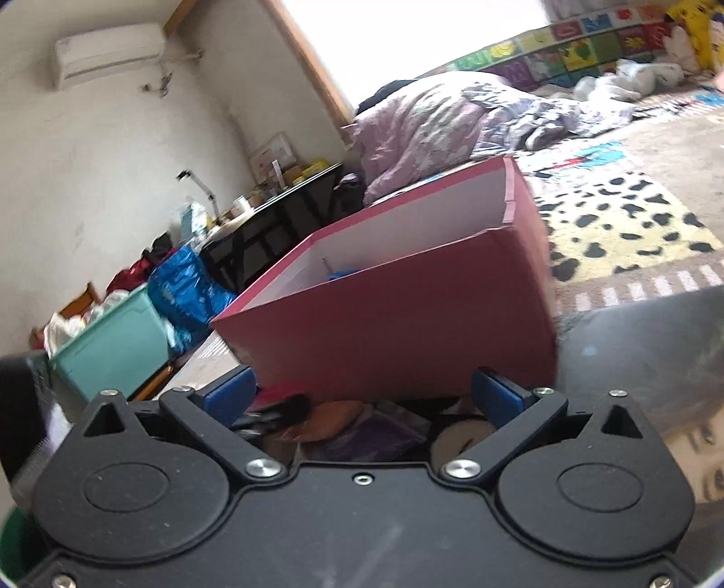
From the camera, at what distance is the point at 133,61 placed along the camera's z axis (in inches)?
55.36

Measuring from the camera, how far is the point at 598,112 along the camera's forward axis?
2.212 ft

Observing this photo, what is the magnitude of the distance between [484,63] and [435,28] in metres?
0.33

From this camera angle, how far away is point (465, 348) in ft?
0.62

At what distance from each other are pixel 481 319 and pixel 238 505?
15.5cm

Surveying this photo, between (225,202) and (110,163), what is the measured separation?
0.80 metres

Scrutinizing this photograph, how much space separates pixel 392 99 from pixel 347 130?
27.2 cm

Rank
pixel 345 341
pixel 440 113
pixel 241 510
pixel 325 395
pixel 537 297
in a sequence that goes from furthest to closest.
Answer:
1. pixel 440 113
2. pixel 325 395
3. pixel 345 341
4. pixel 537 297
5. pixel 241 510

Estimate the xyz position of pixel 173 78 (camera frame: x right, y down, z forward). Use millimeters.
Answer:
(-1324, -1480, 1707)

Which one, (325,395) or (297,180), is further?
(297,180)

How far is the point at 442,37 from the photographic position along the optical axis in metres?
1.29

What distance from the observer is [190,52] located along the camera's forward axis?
180.5 centimetres

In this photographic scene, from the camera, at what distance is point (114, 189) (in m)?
1.36

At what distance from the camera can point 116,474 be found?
4.3 cm

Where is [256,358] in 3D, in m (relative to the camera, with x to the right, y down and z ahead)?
(-0.098, 0.060, 0.291)

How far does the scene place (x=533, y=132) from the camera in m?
0.78

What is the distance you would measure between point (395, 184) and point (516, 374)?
3.545 ft

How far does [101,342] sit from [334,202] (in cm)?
154.0

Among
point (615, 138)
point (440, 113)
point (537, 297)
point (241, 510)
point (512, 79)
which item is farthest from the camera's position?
point (512, 79)

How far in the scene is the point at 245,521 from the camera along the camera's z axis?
4.2 centimetres

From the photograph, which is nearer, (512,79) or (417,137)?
(417,137)

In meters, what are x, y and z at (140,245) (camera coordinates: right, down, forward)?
(-1.158, -0.239, 1.454)

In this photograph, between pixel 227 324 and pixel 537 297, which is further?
pixel 227 324
